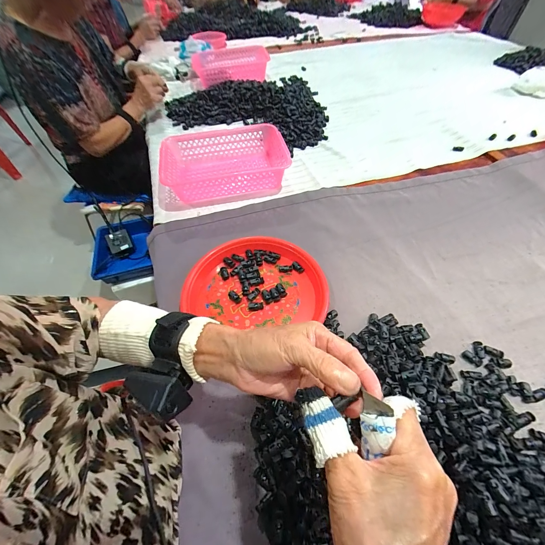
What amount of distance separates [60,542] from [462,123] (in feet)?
3.921

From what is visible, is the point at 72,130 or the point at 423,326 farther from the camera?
the point at 72,130

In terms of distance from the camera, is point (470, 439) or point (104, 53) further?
point (104, 53)

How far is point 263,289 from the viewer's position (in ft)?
1.608

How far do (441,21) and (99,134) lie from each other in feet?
6.417

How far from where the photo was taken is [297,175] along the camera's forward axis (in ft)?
2.354

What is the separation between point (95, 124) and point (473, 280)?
3.526ft

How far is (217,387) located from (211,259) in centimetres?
23.8

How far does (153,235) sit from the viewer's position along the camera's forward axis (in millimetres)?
597

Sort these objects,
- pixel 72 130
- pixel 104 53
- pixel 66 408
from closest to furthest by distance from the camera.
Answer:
1. pixel 66 408
2. pixel 72 130
3. pixel 104 53

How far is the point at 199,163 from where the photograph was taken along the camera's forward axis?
750mm

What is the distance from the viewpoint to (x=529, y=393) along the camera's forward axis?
0.380 metres

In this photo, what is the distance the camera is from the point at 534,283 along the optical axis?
498mm

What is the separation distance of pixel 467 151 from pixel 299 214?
566 mm

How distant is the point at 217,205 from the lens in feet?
2.132

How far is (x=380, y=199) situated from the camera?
0.642 meters

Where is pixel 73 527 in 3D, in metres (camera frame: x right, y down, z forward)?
(-0.165, 0.212, 0.217)

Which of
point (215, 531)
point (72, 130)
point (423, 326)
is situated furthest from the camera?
point (72, 130)

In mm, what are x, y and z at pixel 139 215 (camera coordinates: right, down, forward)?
(-522, -224, 1023)

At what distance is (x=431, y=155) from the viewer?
740 mm

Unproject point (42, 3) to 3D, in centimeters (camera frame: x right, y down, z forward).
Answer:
(-57.5, -67.3, 65.2)

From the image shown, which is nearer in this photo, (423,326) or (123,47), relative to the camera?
(423,326)

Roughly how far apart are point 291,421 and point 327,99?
3.493 feet
